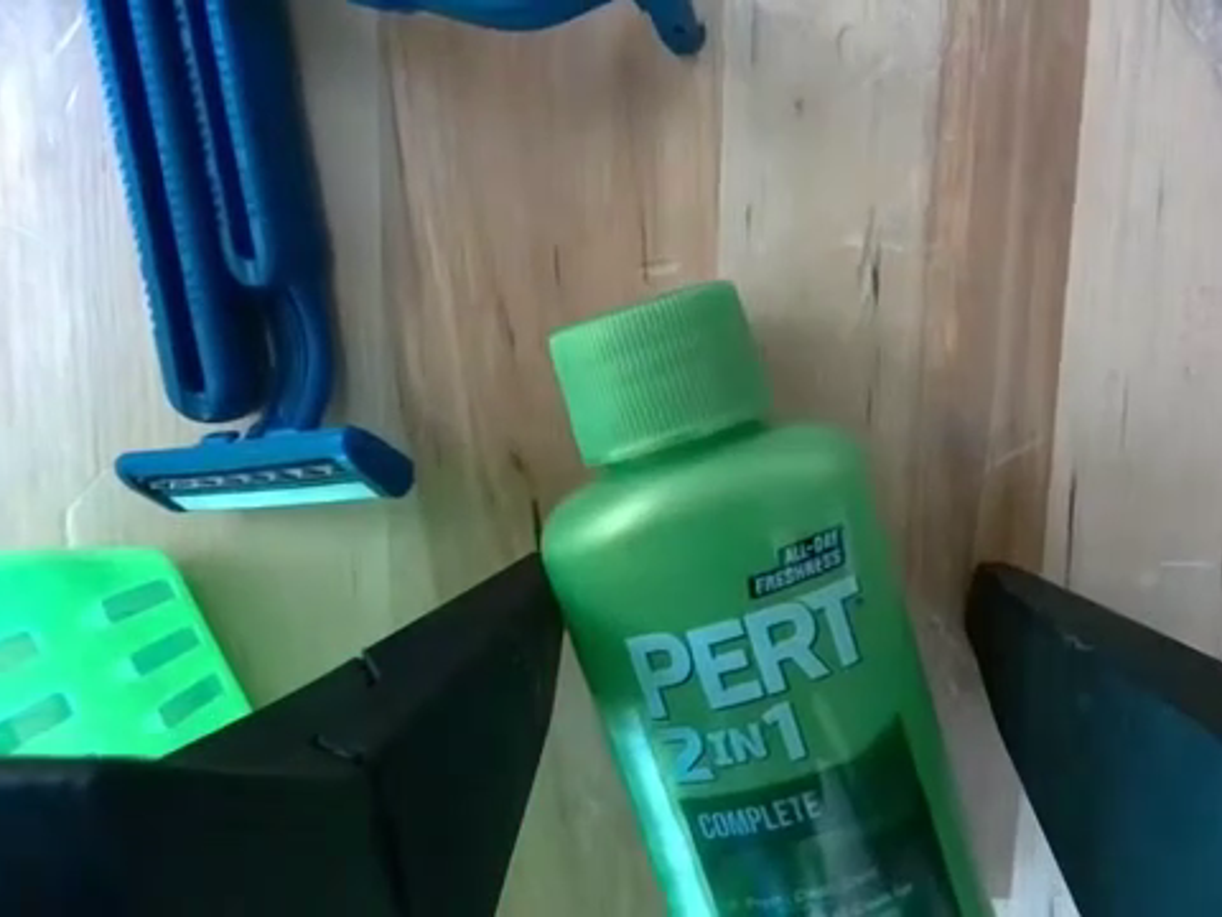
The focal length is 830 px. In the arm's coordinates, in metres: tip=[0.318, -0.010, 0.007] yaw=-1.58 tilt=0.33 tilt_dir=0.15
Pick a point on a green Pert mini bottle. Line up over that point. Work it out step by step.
Green Pert mini bottle: pixel (757, 714)
Where the gripper would land: (775, 609)
Gap right in the picture ≈ -0.003 m
Gap up in the picture ≈ -0.006 m
Picture right, in the arm's axes = (cos(yaw), sin(yaw)) = (cos(-1.58), sin(-1.58)) = (-0.009, -1.000)
Picture up, in the arm's axes = (-sin(yaw), cos(yaw)) = (1.000, -0.009)
Move = gap right × picture right + gap up × picture up = -0.003 × (-0.009, -1.000) + (-0.006) × (1.000, -0.009) = (-0.006, 0.003) m
New position = tip + move = (0.318, -0.010) + (-0.006, 0.003) = (0.312, -0.007) m
Distance to move = √((-0.006)² + 0.003²) = 0.007 m
Lined up already (within 0.02 m)? 0.007 < 0.02, so yes
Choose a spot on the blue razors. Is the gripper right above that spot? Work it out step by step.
Blue razors: pixel (210, 230)
Where the gripper would land: (775, 609)
Gap right in the picture ≈ -0.071 m
Gap up in the picture ≈ 0.049 m
Picture right, in the arm's axes = (cos(yaw), sin(yaw)) = (cos(-1.58), sin(-1.58)) = (-0.009, -1.000)
Picture up, in the arm's axes = (-sin(yaw), cos(yaw)) = (1.000, -0.009)
Move = gap right × picture right + gap up × picture up = -0.071 × (-0.009, -1.000) + 0.049 × (1.000, -0.009) = (0.050, 0.071) m
New position = tip + move = (0.318, -0.010) + (0.050, 0.071) = (0.368, 0.061) m
Distance to move = √(0.050² + 0.071²) = 0.087 m
Lined up (within 0.02 m)? 0.087 ≥ 0.02, so no
